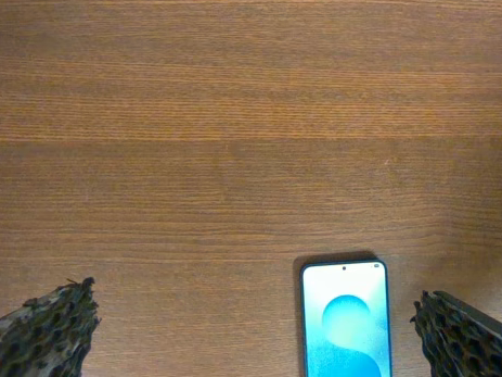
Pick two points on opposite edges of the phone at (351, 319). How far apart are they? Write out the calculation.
Real size ≈ 7.4 cm
Endpoints: (304, 322), (388, 317)
Apparent size = √((388 − 304)² + (322 − 317)²) = 84 px
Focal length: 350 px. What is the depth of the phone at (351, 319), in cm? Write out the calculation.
Distance from the camera = focal length × real size / apparent size = 350 × 7.4 / 84 = 30.8 cm
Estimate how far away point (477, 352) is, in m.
0.078
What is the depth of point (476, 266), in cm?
32.0
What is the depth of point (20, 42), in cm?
29.1
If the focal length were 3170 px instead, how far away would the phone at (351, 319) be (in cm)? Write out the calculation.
Distance from the camera = focal length × real size / apparent size = 3170 × 7.4 / 84 = 279.3 cm
